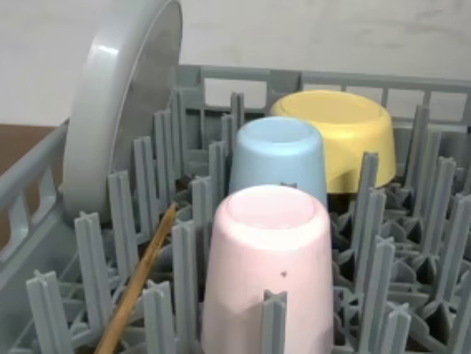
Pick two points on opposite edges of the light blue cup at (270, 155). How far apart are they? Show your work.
Physical size ≈ 5.7 cm
Edge pixels: (235, 151), (323, 162)
Size in pixels = sqrt((323 - 235)^2 + (162 - 151)^2) = 89 px
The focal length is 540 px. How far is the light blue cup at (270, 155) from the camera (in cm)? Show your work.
Distance = focal length * physical size / size in pixels = 540 * 5.7 / 89 = 34.6 cm
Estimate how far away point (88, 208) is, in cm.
32.7
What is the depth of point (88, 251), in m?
0.296
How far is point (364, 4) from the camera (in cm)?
55.4
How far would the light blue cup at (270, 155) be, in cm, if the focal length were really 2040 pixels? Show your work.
Distance = focal length * physical size / size in pixels = 2040 * 5.7 / 89 = 130.7 cm
